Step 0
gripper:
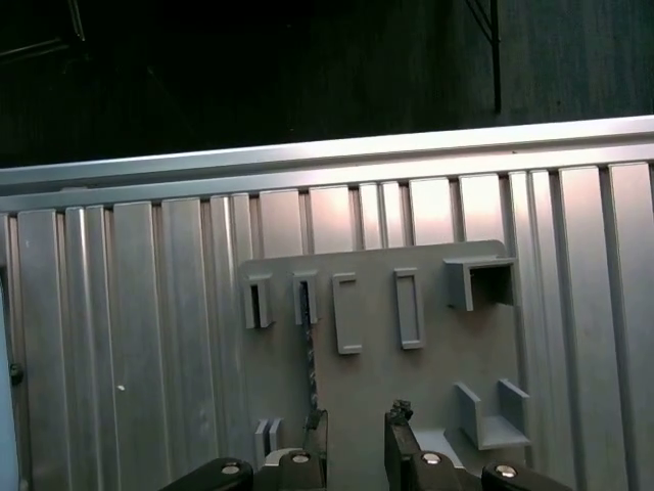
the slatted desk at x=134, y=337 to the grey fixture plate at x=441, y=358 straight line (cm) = 24.1
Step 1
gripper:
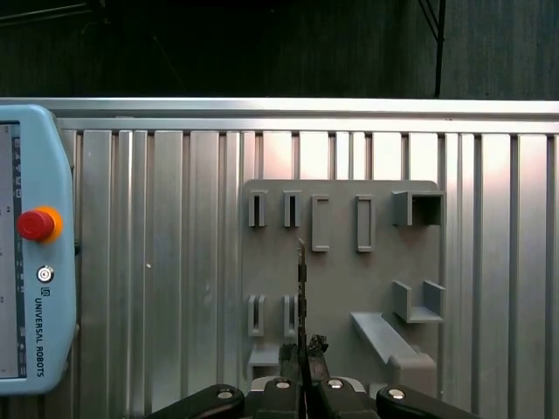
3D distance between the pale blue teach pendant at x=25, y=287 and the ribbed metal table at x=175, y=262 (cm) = 14.6
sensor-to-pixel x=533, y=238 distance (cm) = 37.1
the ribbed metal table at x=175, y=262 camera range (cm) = 37.4
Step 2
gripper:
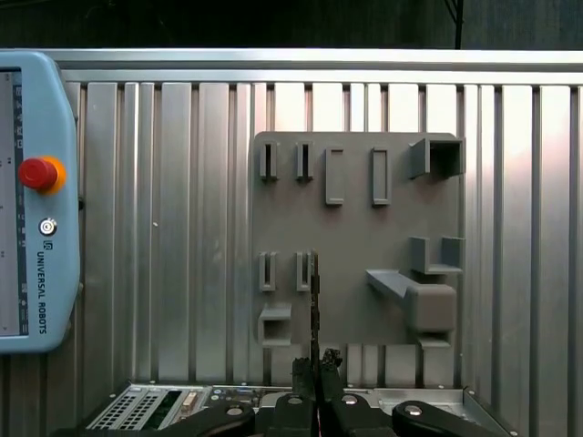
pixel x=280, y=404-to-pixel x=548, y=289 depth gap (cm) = 26.2
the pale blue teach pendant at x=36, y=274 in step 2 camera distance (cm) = 34.3
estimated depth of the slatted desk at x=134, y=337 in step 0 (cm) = 32.0
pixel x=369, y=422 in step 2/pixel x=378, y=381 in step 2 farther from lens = pixel x=378, y=381 in step 2
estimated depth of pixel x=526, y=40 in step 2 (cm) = 121.4
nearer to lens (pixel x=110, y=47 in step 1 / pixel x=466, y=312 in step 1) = pixel x=466, y=312 in step 1
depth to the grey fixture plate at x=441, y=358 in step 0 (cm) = 31.0
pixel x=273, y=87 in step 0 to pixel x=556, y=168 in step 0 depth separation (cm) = 82.3
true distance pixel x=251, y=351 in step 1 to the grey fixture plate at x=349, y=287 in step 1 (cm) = 12.5
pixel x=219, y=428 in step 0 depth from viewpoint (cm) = 31.8
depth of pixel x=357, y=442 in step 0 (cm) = 31.1
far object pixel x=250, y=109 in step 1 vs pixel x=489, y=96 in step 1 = pixel x=489, y=96 in step 1
